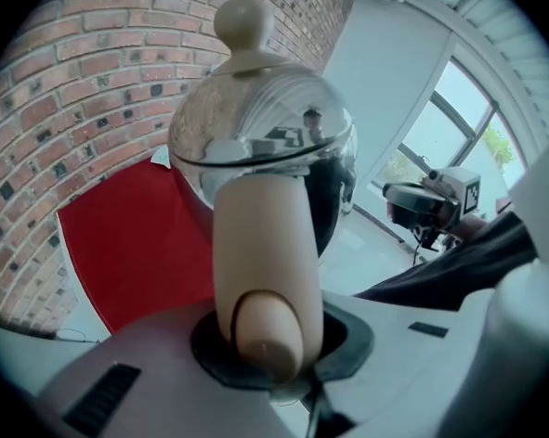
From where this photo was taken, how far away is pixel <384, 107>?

99.7 cm

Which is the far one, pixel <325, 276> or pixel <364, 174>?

Pixel <364, 174>

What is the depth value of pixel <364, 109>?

111.3 cm

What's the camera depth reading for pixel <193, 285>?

23.0 cm

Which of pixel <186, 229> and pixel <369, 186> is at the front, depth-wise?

Pixel <186, 229>

